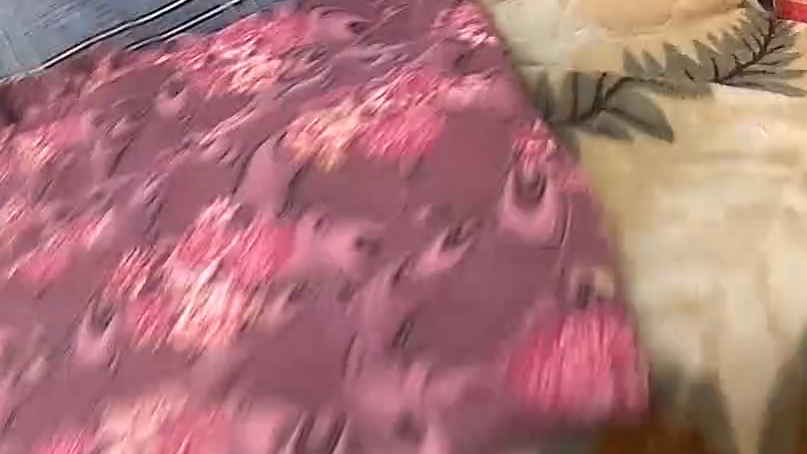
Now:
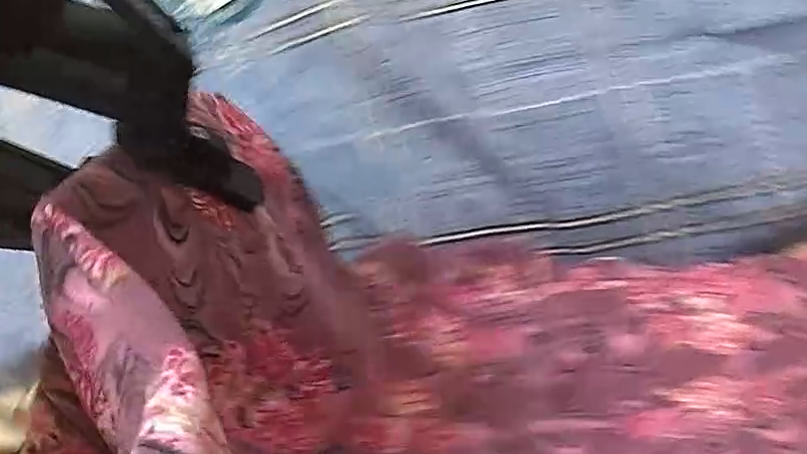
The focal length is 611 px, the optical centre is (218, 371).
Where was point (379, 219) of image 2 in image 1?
[5, 60]
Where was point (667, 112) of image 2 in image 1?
out of view
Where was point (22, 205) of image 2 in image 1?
moved
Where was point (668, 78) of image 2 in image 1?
out of view
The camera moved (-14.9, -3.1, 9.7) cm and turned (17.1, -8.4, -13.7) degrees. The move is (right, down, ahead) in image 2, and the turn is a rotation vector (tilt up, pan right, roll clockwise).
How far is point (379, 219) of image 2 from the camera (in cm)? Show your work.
Match in image 1: (5, 60)
Lens distortion: too large to triangulate
Depth: about 35.4 cm
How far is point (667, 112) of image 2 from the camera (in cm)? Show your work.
Match in image 1: out of view, so can't triangulate
Depth: about 25.0 cm
